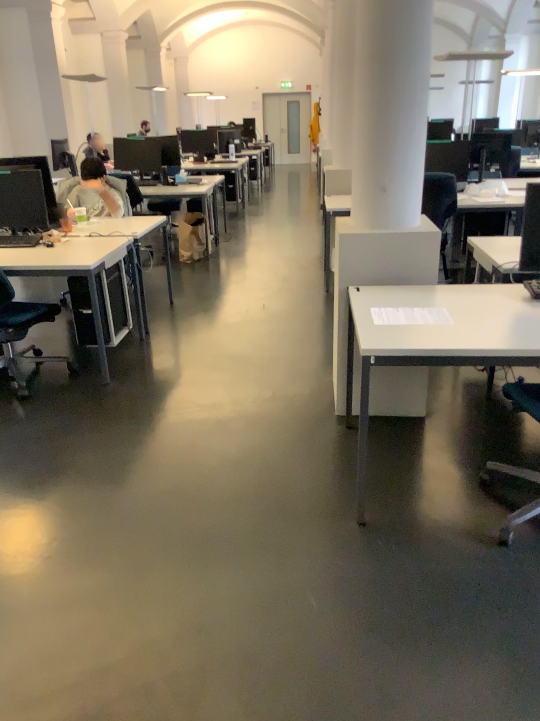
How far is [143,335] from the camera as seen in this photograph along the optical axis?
4230 millimetres

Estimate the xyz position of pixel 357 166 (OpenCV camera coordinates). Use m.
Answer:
(0.42, -0.88, 2.80)

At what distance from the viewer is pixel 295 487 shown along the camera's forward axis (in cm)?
256

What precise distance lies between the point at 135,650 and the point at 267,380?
2.01 meters

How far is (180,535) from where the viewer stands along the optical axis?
2.28 metres

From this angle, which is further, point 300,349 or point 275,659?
point 300,349

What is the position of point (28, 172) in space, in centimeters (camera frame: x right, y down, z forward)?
(-160, -120, 394)

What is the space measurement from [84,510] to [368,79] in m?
2.22

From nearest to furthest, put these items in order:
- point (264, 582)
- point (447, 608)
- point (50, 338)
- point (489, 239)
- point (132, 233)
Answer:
point (447, 608) < point (264, 582) < point (489, 239) < point (50, 338) < point (132, 233)

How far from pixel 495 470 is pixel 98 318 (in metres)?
2.41

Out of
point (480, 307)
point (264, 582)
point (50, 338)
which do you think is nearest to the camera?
point (264, 582)

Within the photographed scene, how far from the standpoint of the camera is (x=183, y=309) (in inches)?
196

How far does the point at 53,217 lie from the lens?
13.8 feet

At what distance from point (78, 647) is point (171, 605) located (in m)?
0.30

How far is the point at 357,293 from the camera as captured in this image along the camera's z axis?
2.65 m

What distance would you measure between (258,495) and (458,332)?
1.05 meters

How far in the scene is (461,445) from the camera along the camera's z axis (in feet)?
9.25

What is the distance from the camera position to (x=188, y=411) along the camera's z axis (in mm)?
3252

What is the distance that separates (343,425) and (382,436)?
200 millimetres

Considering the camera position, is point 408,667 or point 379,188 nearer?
point 408,667

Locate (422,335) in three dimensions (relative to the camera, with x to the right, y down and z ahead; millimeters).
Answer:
(555, -63, 2156)

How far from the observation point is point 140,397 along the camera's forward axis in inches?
135

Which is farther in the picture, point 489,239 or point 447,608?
point 489,239
